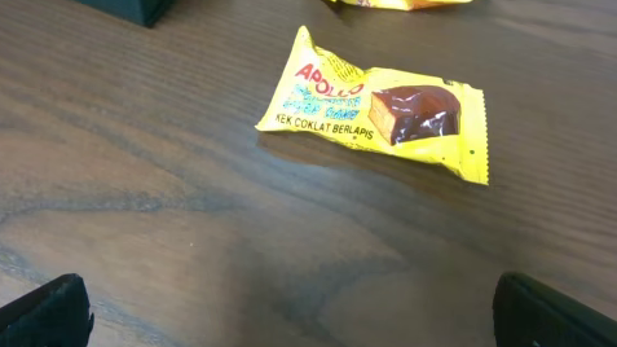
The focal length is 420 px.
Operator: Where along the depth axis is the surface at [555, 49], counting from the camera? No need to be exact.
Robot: About 27 centimeters.
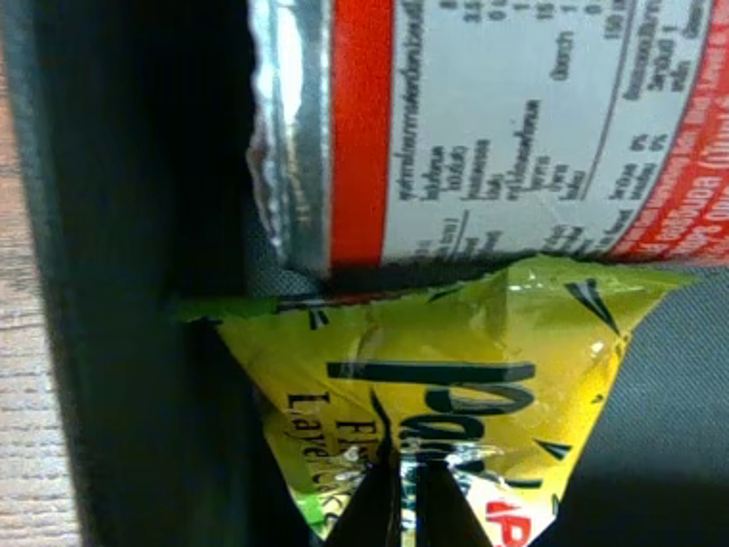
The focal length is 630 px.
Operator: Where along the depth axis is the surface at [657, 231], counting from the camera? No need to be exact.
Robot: About 6 centimeters.
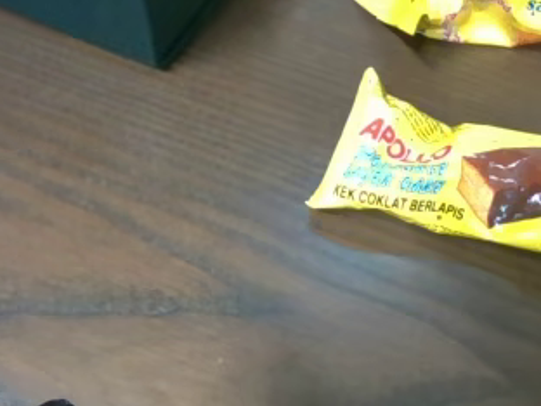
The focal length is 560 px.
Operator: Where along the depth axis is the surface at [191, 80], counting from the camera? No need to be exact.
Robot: About 24 centimeters.
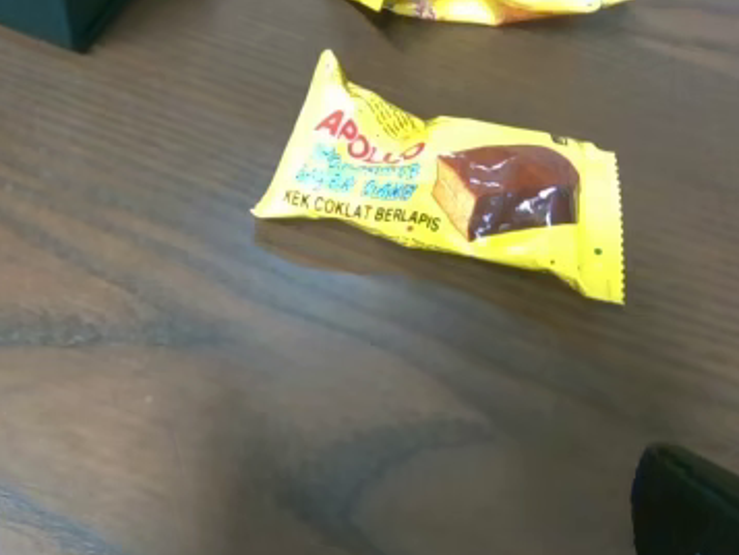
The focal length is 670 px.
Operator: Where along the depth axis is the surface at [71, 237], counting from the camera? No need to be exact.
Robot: About 19 centimeters.
